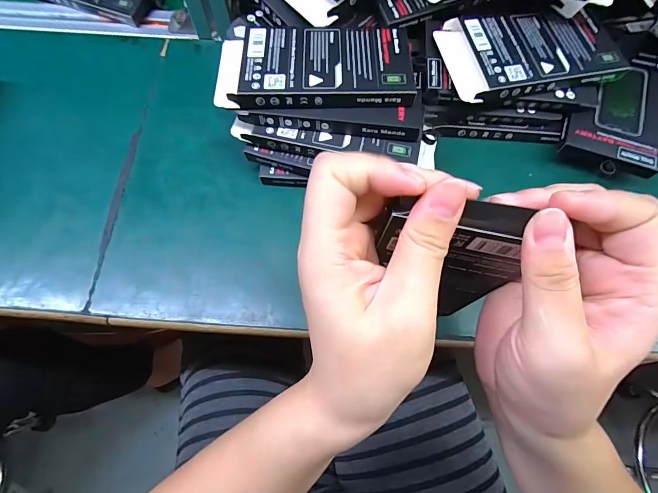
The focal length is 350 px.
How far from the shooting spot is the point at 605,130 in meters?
0.304

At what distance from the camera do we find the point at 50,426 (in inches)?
32.90

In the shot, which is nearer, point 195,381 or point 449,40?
point 449,40

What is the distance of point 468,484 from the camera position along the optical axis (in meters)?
0.345

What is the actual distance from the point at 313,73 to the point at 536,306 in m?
0.223

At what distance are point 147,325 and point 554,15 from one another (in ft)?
1.436

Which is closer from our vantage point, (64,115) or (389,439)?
(64,115)

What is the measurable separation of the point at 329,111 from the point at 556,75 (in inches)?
7.70

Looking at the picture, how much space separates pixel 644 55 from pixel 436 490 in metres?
0.468

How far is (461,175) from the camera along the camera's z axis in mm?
323

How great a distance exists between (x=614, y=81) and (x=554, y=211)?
0.922 ft

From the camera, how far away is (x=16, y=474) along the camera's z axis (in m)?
0.798

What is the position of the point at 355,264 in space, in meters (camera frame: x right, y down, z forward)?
(0.011, 0.007, 0.142)

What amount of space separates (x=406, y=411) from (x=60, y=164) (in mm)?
421

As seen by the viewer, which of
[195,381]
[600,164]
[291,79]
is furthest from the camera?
[195,381]

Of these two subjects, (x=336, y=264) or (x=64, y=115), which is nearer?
(x=336, y=264)

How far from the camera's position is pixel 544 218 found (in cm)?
14.2

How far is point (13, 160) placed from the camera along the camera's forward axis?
31.8 cm

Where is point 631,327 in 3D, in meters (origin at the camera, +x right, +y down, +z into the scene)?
(0.122, 0.032, 0.141)

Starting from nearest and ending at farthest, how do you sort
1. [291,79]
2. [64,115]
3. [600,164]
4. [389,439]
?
[291,79], [600,164], [64,115], [389,439]

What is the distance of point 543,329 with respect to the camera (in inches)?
5.41

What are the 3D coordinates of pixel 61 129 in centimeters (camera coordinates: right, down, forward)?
(-25.3, -11.0, 32.9)

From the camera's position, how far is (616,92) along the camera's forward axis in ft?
1.045
